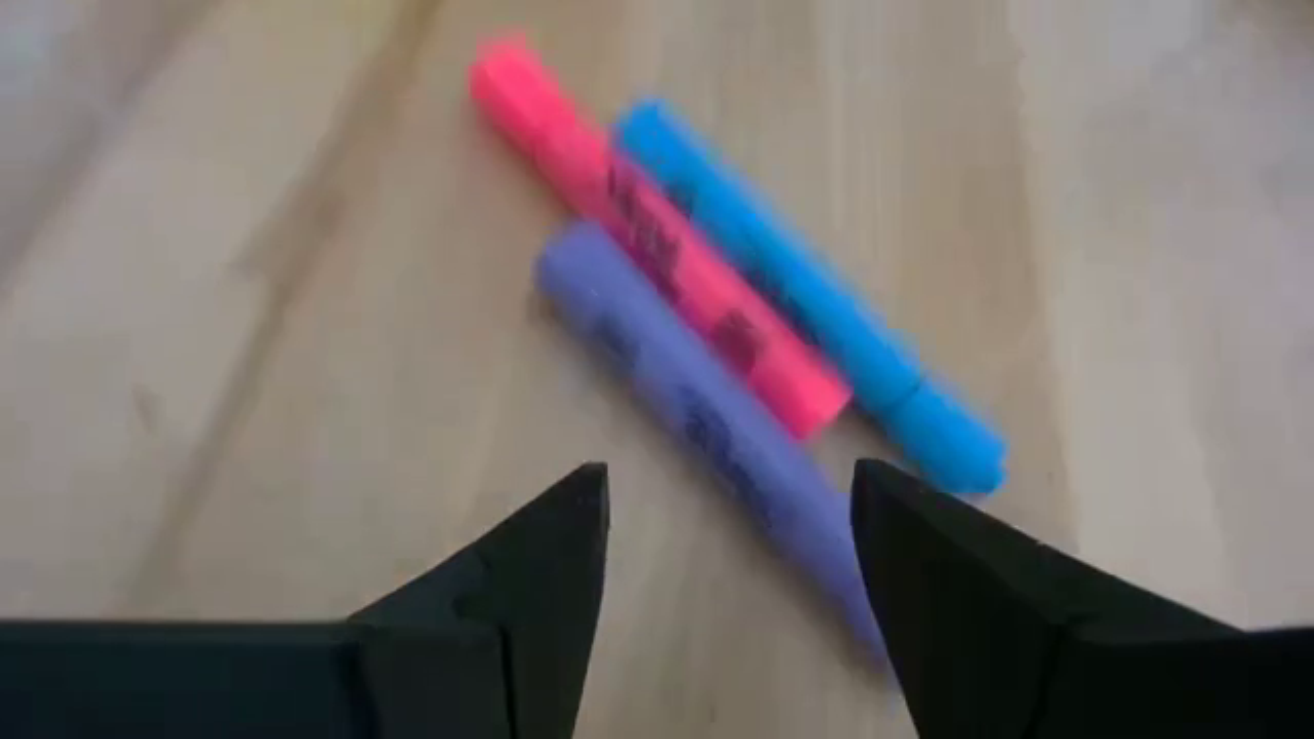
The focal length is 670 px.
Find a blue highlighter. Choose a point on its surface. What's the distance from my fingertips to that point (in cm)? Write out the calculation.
Where the fingertips would meet: pixel (724, 484), depth ≈ 10.9 cm
Blue highlighter: pixel (809, 298), depth ≈ 15.2 cm
Ahead = object depth - fingertip depth = 15.2 - 10.9 = 4.3 cm
Right of the fingertips ≈ 2.4 cm
Down from the fingertips ≈ -3.5 cm
Straight-line distance = √(ahead² + right² + down²) = √(4.3² + 2.4² + (-3.5)²) = 6.0 cm
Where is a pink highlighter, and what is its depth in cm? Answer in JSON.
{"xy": [658, 235], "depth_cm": 14.7}
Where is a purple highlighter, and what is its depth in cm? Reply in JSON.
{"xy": [699, 430], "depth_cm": 13.3}
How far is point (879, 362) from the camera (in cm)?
15.0
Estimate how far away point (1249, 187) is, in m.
0.256
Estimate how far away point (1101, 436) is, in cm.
18.1
